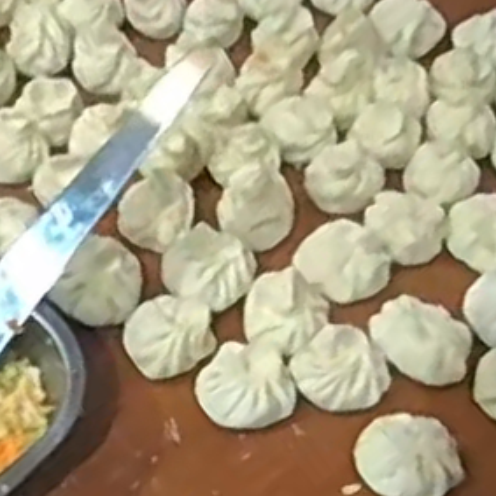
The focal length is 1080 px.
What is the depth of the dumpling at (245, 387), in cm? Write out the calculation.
Endpoints: (194, 387), (296, 387)
True span ~ 3.6 cm
Span in pixels = 296 - 194 = 102 px
Distance from the camera = focal length * true span / span in pixels = 1080 * 3.6 / 102 = 38.1 cm
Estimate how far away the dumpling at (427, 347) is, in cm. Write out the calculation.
Endpoints: (372, 341), (473, 342)
True span ~ 3.7 cm
Span in pixels = sqrt((473 - 372)**2 + (342 - 341)**2) = 101 px
Distance from the camera = focal length * true span / span in pixels = 1080 * 3.7 / 101 = 39.6 cm
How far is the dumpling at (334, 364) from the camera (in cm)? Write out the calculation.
Endpoints: (289, 368), (388, 368)
True span ~ 3.6 cm
Span in pixels = 388 - 289 = 99 px
Distance from the camera = focal length * true span / span in pixels = 1080 * 3.6 / 99 = 39.3 cm
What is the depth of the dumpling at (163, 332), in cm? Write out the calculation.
Endpoints: (121, 337), (215, 337)
True span ~ 3.4 cm
Span in pixels = 215 - 121 = 94 px
Distance from the camera = focal length * true span / span in pixels = 1080 * 3.4 / 94 = 39.1 cm
